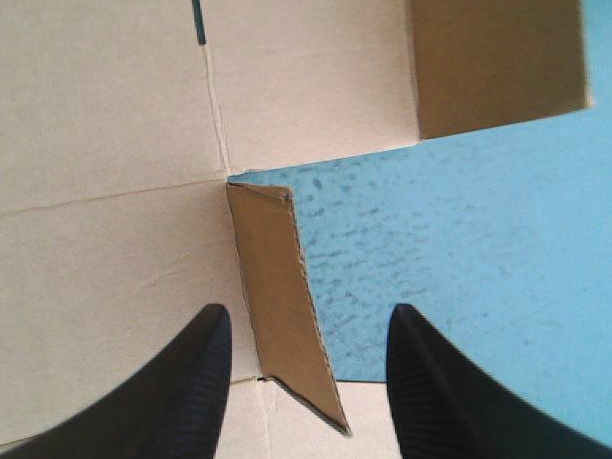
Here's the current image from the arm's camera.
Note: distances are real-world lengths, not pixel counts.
### What's the as-the-crow-flies distance from point (493, 188) to point (99, 182)? Roughly is fine.
8in

### So how far is point (260, 442) from point (182, 53)? Roughly is fine.
8in

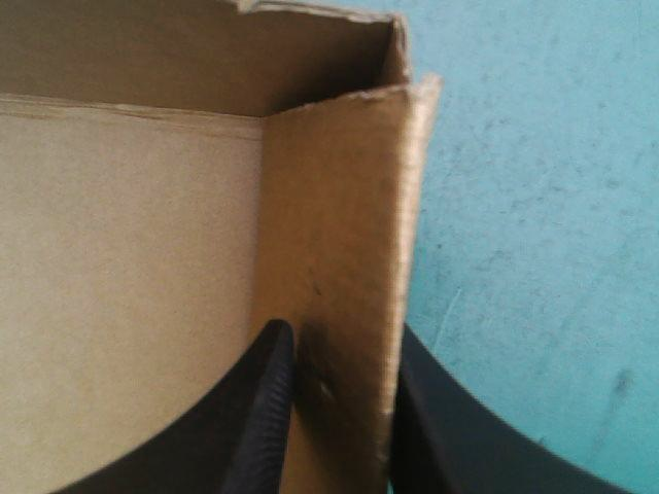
### What's the as-the-crow-flies distance from point (525, 53) to point (599, 90)? Roughly is fine.
1in

### So how far is point (256, 143) from point (602, 216)? Roughly is fine.
5in

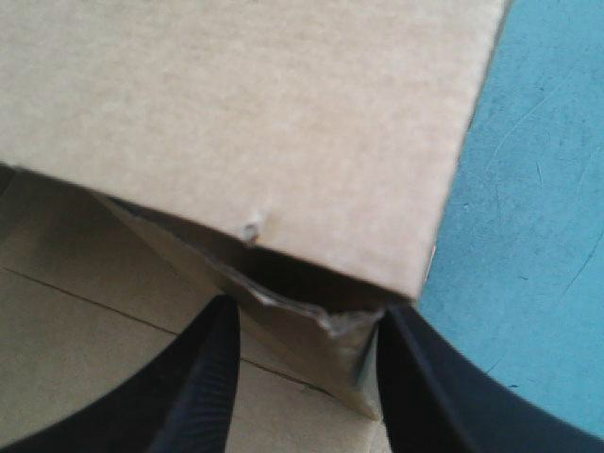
### What's the as-the-crow-flies distance from point (474, 411) to point (535, 387)? Roughly is fine.
8in

### So how far is point (434, 410) from point (494, 343)? Roughly is fine.
8in

